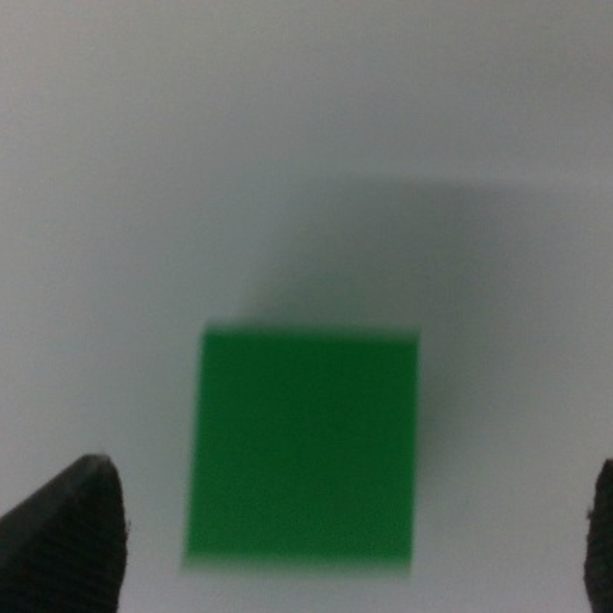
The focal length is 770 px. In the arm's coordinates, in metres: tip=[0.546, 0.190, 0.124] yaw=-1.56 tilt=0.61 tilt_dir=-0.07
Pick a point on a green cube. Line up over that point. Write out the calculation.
Green cube: pixel (303, 467)
Going straight down, the gripper lands at: (330, 516)
Gap right in the picture ≈ -0.006 m
Gap up in the picture ≈ 0.010 m
Picture right, in the arm's axes = (cos(yaw), sin(yaw)) = (cos(-1.56), sin(-1.56)) = (0.011, -1.000)
Picture up, in the arm's axes = (-sin(yaw), cos(yaw)) = (1.000, 0.011)
Move = gap right * picture right + gap up * picture up = -0.006 * (0.011, -1.000) + 0.010 * (1.000, 0.011) = (0.010, 0.006) m
New position = tip + move = (0.546, 0.190) + (0.010, 0.006) = (0.556, 0.196) m
Distance to move = sqrt(0.010^2 + 0.006^2) = 0.012 m
Already lined up (within 0.02 m)? 0.012 < 0.02, so yes
